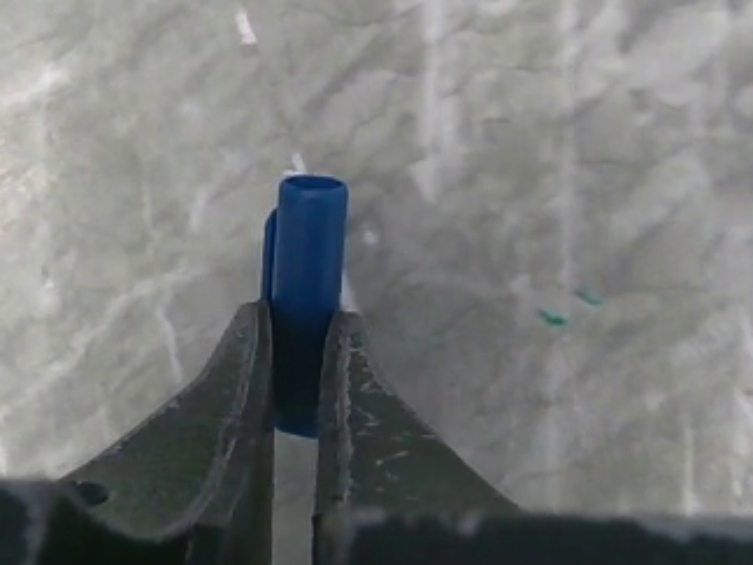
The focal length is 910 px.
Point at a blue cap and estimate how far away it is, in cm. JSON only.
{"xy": [307, 231], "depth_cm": 13.9}
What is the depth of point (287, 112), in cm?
17.0
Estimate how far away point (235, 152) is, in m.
0.167
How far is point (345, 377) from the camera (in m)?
0.115
